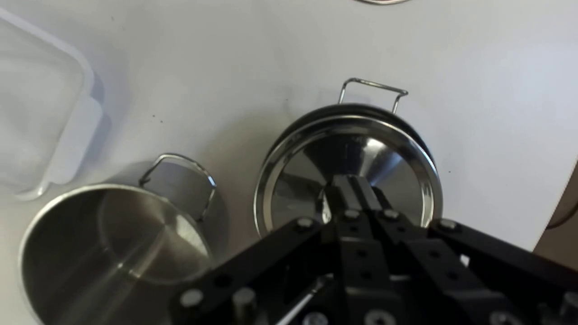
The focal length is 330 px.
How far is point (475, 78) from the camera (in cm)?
21.0
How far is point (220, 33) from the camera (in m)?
0.204
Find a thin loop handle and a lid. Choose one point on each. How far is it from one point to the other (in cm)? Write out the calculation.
Thin loop handle: at (402, 93), depth ≈ 21.0 cm
Lid: at (350, 139), depth ≈ 17.8 cm
Difference in the image plane ≈ 5.0 cm
Depth difference = 21.0 − 17.8 = 3.2 cm
Distance = √(difference in the image plane² + depth difference²) = √(5.0² + 3.2²) = 5.9 cm
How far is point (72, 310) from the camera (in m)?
0.186
